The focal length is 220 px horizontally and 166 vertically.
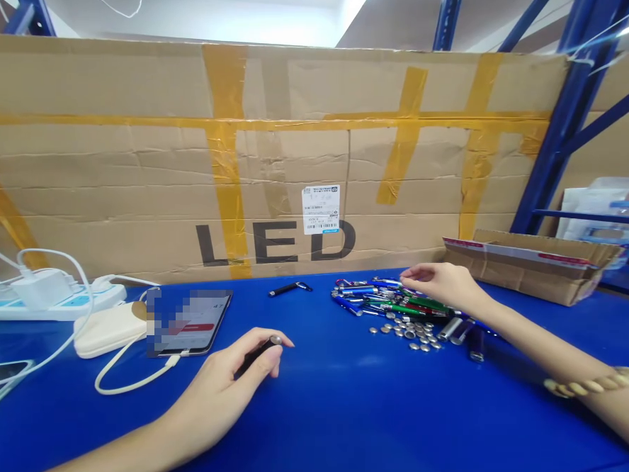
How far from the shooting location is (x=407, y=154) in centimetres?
45.2

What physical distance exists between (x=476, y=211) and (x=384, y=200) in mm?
246

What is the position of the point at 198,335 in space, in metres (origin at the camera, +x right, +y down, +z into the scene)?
(-0.155, 0.175, 0.276)

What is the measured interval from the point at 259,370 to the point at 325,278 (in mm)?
312

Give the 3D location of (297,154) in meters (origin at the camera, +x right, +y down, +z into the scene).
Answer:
(-0.033, -0.195, 0.405)

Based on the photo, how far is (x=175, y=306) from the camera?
13.34 inches

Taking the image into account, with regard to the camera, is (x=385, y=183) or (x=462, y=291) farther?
(x=385, y=183)

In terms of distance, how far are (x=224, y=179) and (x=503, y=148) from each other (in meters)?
0.572

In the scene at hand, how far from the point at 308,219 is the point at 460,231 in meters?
0.378

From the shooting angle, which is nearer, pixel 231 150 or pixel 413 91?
pixel 231 150

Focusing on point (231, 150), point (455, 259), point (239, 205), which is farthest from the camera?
point (455, 259)

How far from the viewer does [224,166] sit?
0.379 meters

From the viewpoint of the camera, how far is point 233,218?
42.7cm

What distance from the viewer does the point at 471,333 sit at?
12.55 inches

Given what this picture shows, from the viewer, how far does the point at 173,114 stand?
1.119 feet

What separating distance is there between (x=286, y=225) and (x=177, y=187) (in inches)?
8.72

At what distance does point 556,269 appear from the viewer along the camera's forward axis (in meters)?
0.408

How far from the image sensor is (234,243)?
44.8 cm

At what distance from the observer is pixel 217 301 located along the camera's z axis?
0.368 meters

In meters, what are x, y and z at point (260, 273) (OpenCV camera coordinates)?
(-0.124, 0.111, 0.487)

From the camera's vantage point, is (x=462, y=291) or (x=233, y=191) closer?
(x=462, y=291)

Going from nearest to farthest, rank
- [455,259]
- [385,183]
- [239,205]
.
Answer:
[239,205]
[385,183]
[455,259]

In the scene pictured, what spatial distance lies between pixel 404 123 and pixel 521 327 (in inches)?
17.17
